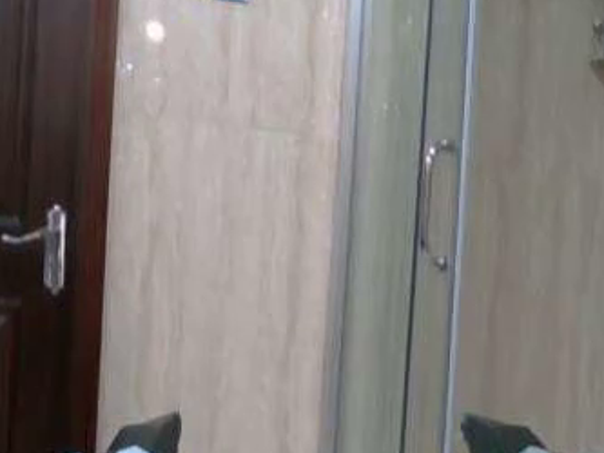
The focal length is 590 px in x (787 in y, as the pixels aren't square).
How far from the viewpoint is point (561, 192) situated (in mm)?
1507

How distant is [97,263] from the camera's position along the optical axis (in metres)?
1.204

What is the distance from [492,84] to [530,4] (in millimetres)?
184

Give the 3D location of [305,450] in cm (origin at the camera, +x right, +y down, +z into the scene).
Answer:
(0.9, 38.3, 134.1)

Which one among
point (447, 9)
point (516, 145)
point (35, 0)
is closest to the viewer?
point (447, 9)

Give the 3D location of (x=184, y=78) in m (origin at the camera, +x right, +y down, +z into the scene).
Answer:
(-0.254, -0.241, 1.265)

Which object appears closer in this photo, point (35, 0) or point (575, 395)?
point (35, 0)

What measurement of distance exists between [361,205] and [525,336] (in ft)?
1.683

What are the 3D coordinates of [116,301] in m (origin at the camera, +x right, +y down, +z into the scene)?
(-0.392, 0.118, 1.235)

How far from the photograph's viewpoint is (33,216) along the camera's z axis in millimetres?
1280

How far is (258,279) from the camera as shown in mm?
1311

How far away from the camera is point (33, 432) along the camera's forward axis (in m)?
1.286

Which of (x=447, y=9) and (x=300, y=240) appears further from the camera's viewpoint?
(x=300, y=240)

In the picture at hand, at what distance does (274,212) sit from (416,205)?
1.356ft

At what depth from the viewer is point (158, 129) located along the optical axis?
1.253 m

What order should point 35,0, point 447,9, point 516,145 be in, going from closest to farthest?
point 447,9 < point 35,0 < point 516,145

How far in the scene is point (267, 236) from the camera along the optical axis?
1.315 meters

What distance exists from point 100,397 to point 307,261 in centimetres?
49.9

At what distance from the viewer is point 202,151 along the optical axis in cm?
127.6

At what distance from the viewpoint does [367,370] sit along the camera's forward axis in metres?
1.345

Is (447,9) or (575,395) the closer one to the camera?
(447,9)

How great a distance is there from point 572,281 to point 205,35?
3.367ft

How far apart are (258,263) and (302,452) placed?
1.119ft
